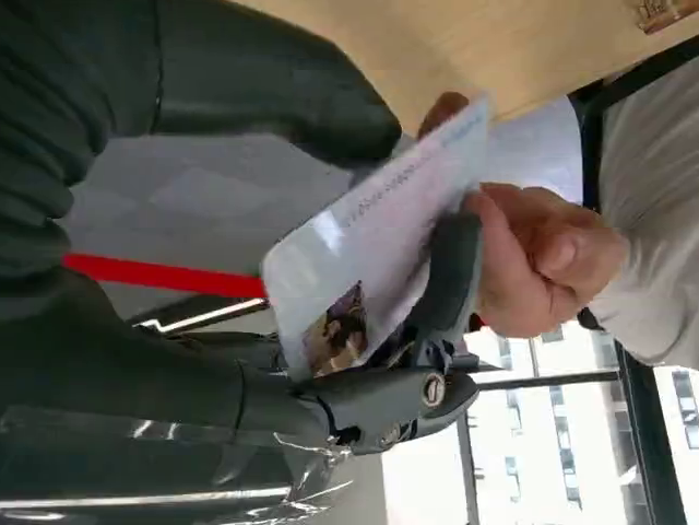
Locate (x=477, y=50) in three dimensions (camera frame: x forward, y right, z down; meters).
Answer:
(0.453, 0.126, -0.207)

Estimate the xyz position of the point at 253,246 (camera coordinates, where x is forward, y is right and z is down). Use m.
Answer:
(3.454, -0.670, -0.112)

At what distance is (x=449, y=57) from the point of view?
458 millimetres

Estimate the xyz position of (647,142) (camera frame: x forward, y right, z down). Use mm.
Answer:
(660, 441, -178)

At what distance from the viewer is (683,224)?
0.616m

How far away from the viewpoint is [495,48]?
17.84 inches

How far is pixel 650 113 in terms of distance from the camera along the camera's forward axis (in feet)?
2.155

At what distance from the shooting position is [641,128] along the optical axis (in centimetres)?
66.6

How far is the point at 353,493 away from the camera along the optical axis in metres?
3.046

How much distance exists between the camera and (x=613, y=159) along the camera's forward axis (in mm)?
700

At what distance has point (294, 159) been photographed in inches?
89.72

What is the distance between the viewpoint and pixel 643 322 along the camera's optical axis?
620mm
